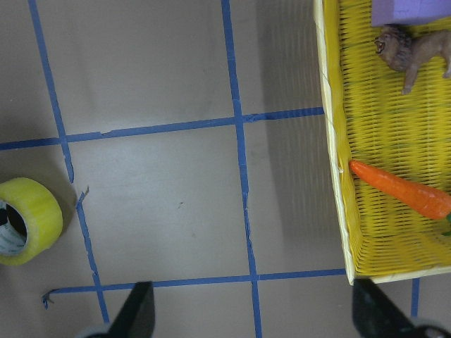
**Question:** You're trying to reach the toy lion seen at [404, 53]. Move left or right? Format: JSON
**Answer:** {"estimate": "right"}

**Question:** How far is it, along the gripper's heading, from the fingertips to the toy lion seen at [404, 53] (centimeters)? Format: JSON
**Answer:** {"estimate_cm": 22}

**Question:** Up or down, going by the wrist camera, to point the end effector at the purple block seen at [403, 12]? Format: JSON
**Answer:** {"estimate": "up"}

